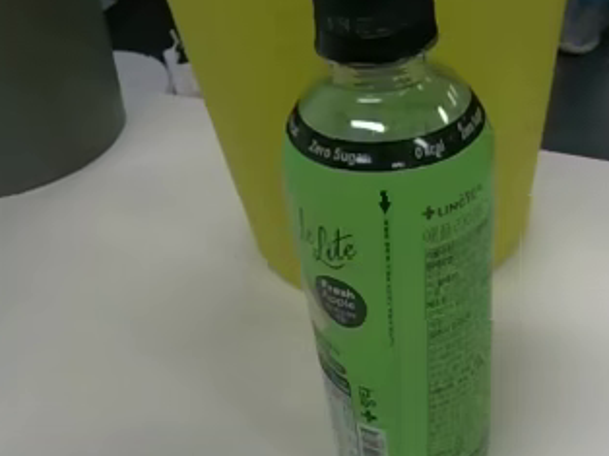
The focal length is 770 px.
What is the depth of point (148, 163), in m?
0.519
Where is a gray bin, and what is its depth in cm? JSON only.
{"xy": [6, 55], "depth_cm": 44.9}
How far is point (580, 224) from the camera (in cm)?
42.5
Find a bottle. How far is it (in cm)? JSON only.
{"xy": [390, 179], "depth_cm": 19.6}
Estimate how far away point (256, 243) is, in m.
0.424
